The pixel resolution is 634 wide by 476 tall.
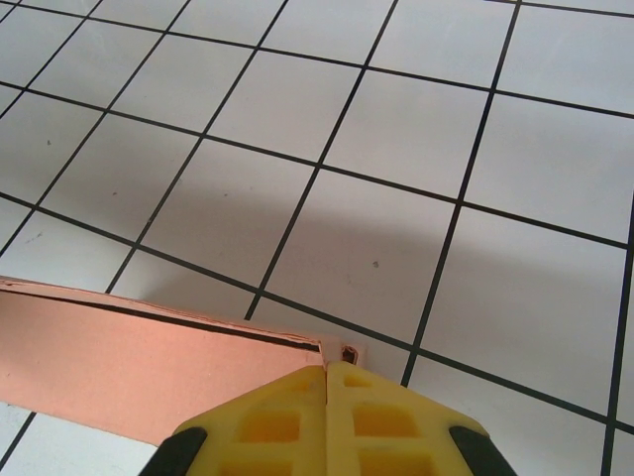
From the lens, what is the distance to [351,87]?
0.31m

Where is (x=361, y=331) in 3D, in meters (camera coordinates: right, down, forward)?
(0.026, 0.052, 0.229)

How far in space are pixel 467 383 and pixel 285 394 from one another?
0.17 metres

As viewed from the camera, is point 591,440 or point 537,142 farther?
point 537,142

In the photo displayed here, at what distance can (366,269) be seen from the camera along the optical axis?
245 millimetres

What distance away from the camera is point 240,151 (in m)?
0.30

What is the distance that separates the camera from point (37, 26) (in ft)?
1.32

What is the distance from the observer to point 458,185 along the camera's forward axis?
0.853 ft

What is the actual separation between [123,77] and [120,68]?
0.01 m

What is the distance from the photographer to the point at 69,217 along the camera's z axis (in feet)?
0.96

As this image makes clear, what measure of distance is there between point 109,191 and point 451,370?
0.27 metres

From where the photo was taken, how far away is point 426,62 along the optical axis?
0.31m

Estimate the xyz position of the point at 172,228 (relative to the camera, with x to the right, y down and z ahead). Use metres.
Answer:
(-0.102, -0.010, 0.277)

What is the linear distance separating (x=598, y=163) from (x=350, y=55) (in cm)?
20.1

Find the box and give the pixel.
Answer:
(129, 363)

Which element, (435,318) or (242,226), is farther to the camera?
(242,226)

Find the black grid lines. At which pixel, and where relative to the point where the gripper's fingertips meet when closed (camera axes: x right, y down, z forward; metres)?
(296, 218), offset (-0.016, -0.050, 0.173)

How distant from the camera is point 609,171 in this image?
0.25 metres

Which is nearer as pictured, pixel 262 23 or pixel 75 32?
pixel 262 23
